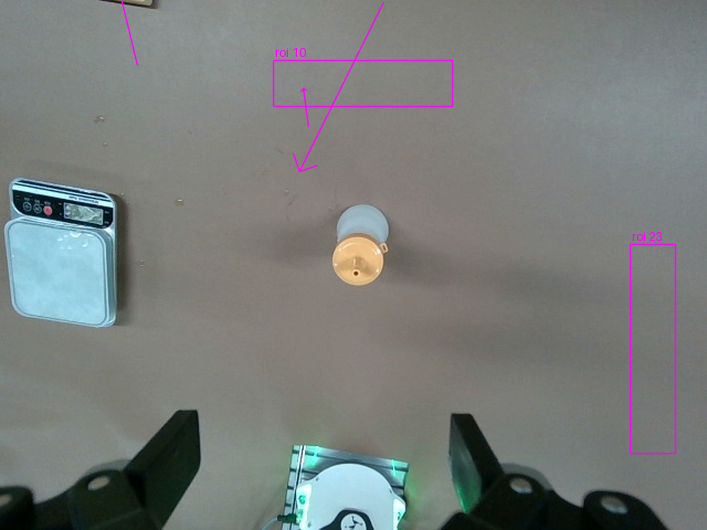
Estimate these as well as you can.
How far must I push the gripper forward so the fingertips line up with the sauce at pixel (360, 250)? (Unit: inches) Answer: 11.1
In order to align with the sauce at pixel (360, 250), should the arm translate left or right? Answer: right
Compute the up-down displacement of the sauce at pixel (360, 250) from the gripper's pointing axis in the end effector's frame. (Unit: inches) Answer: up by 1.8
